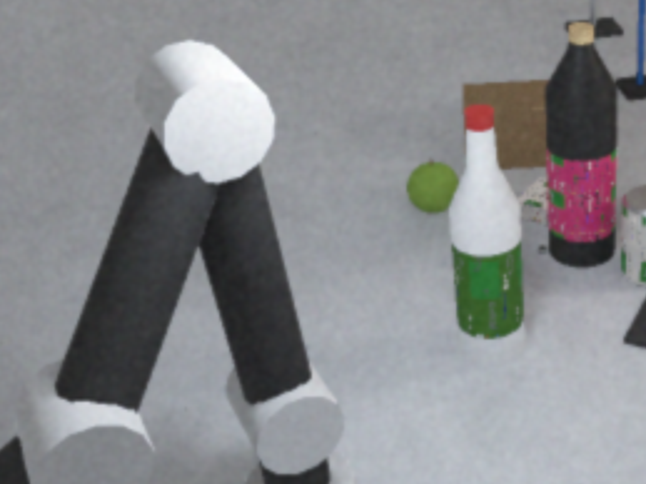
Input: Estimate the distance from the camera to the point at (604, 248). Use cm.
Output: Approximately 130 cm.
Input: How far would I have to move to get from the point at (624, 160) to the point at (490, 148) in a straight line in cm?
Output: That's roughly 56 cm.
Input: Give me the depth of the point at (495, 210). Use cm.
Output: 107 cm, roughly.
